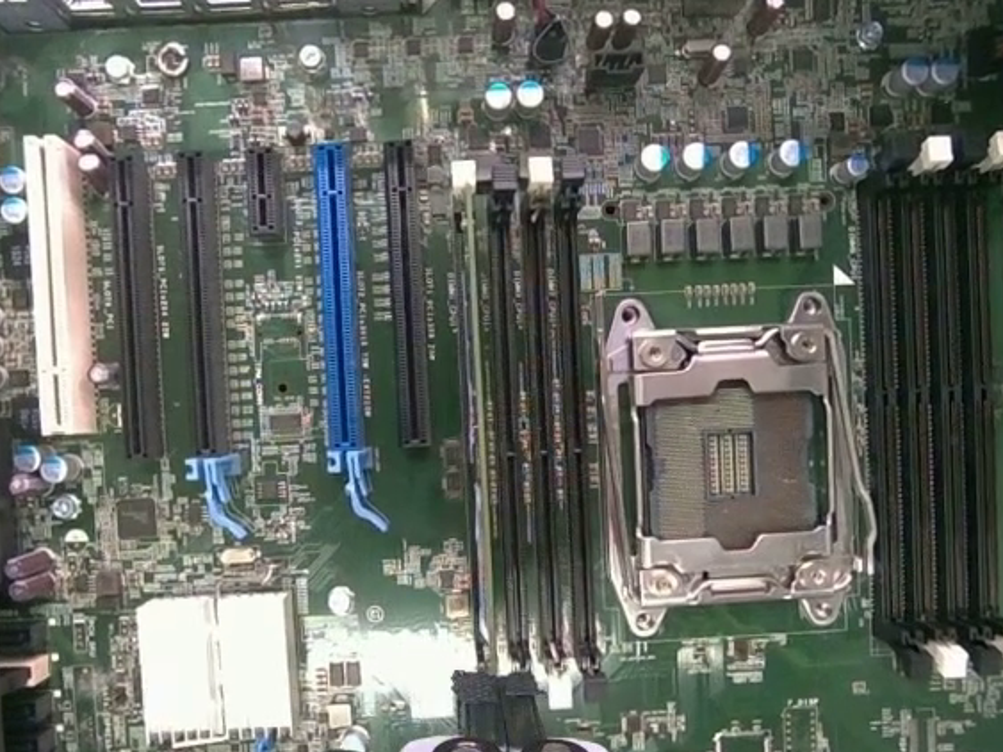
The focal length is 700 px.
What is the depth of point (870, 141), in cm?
21.5
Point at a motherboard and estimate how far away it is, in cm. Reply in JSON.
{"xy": [556, 343], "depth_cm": 21.4}
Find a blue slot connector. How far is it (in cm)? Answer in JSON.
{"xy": [350, 458], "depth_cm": 20.1}
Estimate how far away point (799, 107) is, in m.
0.215
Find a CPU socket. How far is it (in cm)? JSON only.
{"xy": [734, 490], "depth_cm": 21.4}
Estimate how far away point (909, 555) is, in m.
0.214
